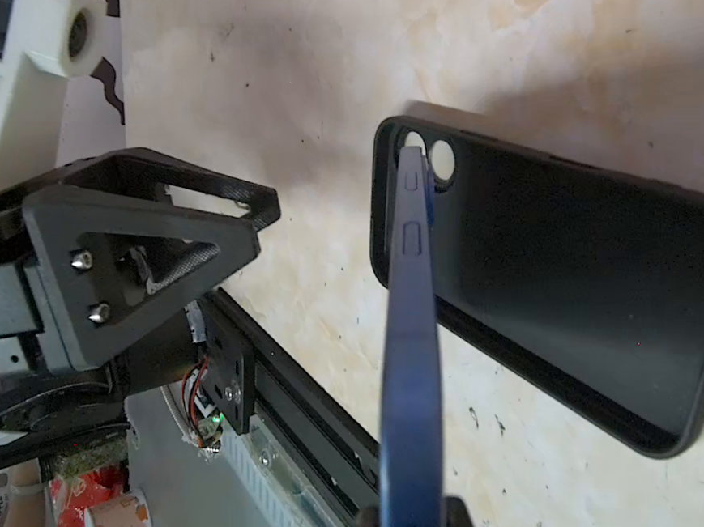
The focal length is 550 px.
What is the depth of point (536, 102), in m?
0.187
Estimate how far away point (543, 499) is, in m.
0.202
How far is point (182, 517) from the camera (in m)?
0.575
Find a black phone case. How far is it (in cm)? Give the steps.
Location: (587, 265)
Endpoints: (515, 371), (572, 161)
Span in pixels = sqrt((572 - 515)^2 + (371 - 161)^2) = 218 px
Actual span: about 7.4 cm
Distance from the camera = focal length * actual span / span in pixels = 550 * 7.4 / 218 = 18.7 cm
